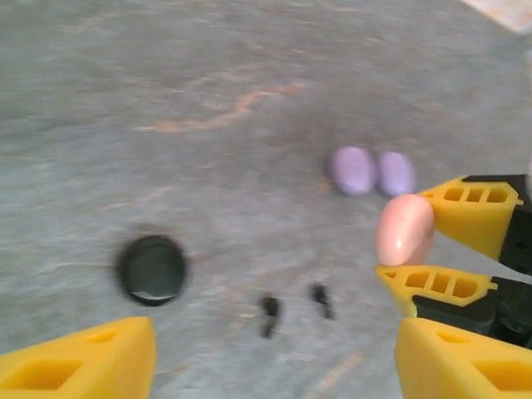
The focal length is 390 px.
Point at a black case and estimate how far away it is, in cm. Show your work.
Location: (152, 269)
Edges: (138, 238), (166, 302)
Size in the image = √((166 − 138)² + (302 − 238)²) = 70 px
Actual size ≈ 4.8 cm
Depth = focal length × actual size ÷ size in the image = 390 × 4.8 ÷ 70 = 26.7 cm
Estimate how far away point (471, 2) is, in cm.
67.3
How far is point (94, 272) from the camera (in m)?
0.259
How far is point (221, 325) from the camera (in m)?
0.301
